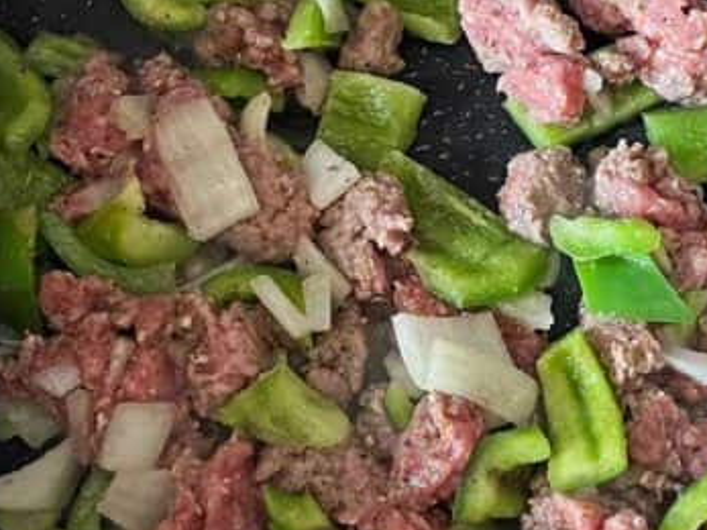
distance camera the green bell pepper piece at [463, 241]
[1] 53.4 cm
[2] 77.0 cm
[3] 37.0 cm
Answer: 1
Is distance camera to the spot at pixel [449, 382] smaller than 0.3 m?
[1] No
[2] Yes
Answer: 1
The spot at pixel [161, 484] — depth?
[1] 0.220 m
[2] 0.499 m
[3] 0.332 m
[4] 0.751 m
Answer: 2
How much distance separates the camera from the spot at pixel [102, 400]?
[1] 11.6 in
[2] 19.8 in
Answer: 2
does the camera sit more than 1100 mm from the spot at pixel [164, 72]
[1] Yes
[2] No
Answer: 2
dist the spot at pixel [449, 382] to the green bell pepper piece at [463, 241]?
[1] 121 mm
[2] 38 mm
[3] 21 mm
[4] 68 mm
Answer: 2
